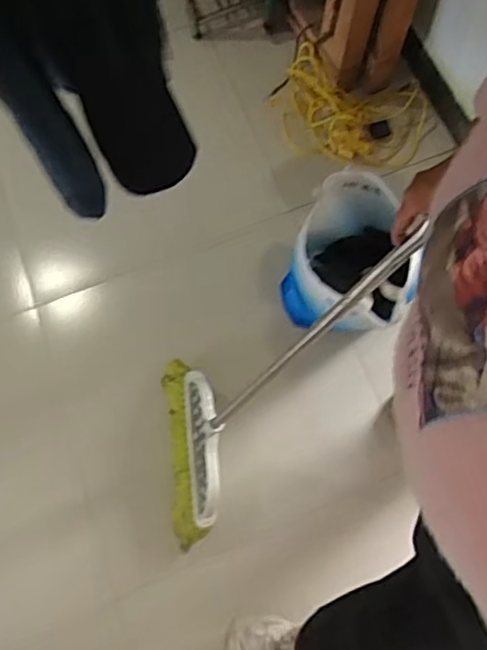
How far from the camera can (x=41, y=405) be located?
127.2cm

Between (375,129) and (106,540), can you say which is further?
(375,129)

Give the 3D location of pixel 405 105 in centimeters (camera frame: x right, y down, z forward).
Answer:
(37.6, -51.0, 136.9)

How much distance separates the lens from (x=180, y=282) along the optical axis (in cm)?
133.8

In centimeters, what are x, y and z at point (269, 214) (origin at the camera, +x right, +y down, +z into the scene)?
(5.8, -24.4, 133.9)

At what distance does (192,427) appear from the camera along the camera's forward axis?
45.53 inches

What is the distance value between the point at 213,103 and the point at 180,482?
82.5 centimetres

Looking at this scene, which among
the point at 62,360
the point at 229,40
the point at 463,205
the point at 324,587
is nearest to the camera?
the point at 463,205

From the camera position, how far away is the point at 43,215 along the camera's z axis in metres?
2.199

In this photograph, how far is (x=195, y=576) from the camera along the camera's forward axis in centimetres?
117.0

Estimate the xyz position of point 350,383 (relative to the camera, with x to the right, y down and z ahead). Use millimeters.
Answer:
(213, 112, 1232)

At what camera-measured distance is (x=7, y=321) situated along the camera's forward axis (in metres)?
1.326

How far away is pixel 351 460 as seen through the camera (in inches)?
47.77

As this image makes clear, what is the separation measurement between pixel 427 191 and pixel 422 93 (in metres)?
0.911

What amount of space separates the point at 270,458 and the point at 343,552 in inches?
8.21

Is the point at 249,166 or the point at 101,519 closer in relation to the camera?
the point at 101,519

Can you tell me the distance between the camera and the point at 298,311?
1274 mm

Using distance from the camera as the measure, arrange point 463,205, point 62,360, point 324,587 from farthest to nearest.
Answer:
point 62,360, point 324,587, point 463,205

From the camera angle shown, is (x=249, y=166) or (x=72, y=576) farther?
(x=249, y=166)

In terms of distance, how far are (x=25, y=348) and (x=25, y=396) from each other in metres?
0.099

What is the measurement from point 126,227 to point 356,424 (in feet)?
2.087

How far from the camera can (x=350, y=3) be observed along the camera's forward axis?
3.905 ft

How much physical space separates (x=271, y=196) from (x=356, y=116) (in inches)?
10.61
